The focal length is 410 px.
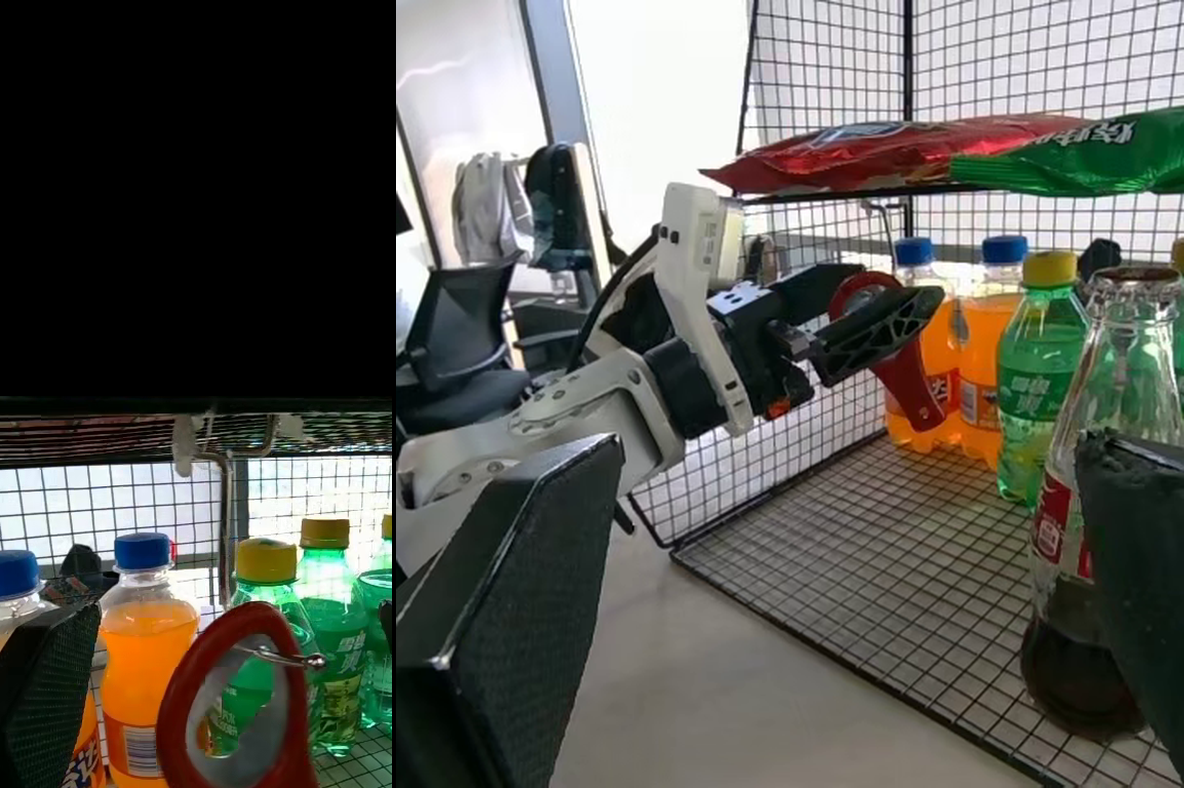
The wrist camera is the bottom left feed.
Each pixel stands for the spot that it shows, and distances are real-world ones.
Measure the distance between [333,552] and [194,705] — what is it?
182 millimetres

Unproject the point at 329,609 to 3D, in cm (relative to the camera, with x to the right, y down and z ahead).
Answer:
(8.1, 1.1, 24.4)

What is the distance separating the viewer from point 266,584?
200mm

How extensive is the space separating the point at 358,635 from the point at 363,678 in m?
0.07

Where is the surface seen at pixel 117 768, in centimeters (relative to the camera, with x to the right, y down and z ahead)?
(-4.4, 9.9, 22.9)

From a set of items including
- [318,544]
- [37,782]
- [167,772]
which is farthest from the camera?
[318,544]

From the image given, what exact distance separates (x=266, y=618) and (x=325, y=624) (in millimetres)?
151

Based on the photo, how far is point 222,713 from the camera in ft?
0.71

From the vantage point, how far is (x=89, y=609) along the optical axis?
0.10 metres

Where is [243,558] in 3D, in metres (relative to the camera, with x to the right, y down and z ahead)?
(0.024, -0.017, 0.204)

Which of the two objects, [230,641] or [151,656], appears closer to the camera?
[230,641]

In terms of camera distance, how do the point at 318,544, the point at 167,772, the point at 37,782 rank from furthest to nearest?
the point at 318,544
the point at 167,772
the point at 37,782

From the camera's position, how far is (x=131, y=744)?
222mm

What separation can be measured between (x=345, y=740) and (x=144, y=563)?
18.5 cm

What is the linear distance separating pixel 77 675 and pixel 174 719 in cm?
2.7

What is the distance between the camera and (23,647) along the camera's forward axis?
72 mm

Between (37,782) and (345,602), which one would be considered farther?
(345,602)

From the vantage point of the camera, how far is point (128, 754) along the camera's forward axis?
0.22 metres

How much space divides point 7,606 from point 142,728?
9.3cm

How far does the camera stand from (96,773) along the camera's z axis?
222 millimetres

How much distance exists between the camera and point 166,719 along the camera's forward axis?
99mm

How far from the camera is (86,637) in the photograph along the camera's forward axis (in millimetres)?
94

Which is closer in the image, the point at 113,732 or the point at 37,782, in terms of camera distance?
the point at 37,782
